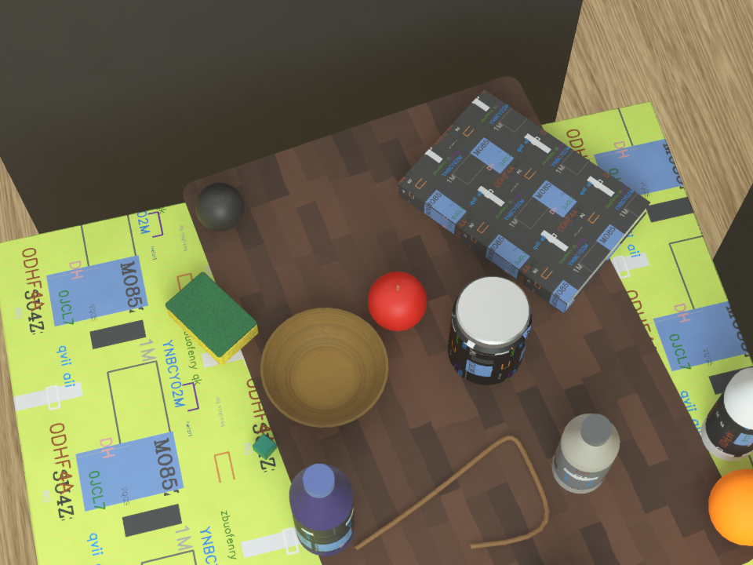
> From this vantage point, how far off is the jar at pixel (489, 330)?
A) 4.7 ft
B) 8.7 ft
C) 16.2 ft
A
> From this vantage point, how far off is the bottle at pixel (585, 453)?
A) 4.5 ft
B) 9.1 ft
A
> From this vantage point, how far off is the block at pixel (264, 446)?
A) 2.7 ft
B) 4.8 ft
B
> From this vantage point, how far off is the book at pixel (523, 200)?
A) 2.9 ft
B) 5.2 ft
B
> From this vantage point, how far off is the surface at (309, 321)?
A) 10.4 ft
B) 5.0 ft
B
> From this vantage point, how far off is the surface at (148, 207)?
A) 12.2 ft
B) 7.0 ft
B
> What's the depth of the surface at (714, 323) in this frame?
A) 9.4 ft
B) 2.8 ft
C) 5.1 ft
D) 17.5 ft
C
> Tell me how far into the scene the surface at (194, 441) sits, measured from the camera.
A) 2.2 ft
B) 4.9 ft
B
